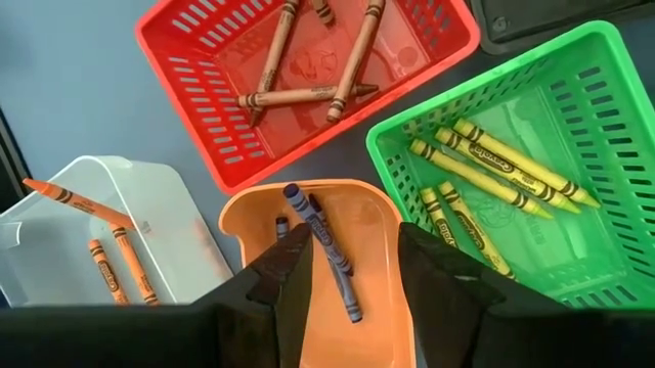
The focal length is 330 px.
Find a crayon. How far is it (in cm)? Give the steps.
Location: (467, 129)
Endpoints: (457, 123), (599, 206)
Size in the image = sqrt((599 - 457)^2 + (206 - 123)^2) = 164 px
True size: about 9.0 cm
Depth = focal length * true size / size in the image = 330 * 9.0 / 164 = 18.1 cm
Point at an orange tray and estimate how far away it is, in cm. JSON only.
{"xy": [372, 343], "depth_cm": 22.6}
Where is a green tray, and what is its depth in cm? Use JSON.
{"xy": [560, 102], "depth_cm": 18.2}
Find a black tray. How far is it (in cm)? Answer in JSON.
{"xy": [519, 24], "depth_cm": 18.7}
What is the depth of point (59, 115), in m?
0.28
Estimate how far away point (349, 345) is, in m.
0.23
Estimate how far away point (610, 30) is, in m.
0.14
